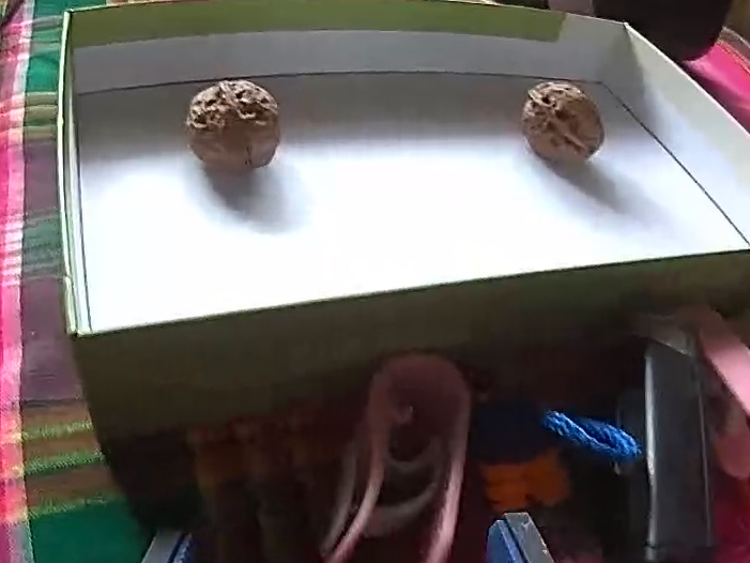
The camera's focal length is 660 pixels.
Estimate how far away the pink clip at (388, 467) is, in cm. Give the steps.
Physical size ≈ 2.4 cm
Edge pixels: (346, 457), (461, 485)
Size in pixels = √((461 − 346)² + (485 − 457)²) = 118 px
Distance from the camera = focal length × physical size ÷ size in pixels = 660 × 2.4 ÷ 118 = 13.4 cm
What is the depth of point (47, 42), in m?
0.236
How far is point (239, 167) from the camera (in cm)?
18.9
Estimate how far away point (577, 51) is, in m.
0.262
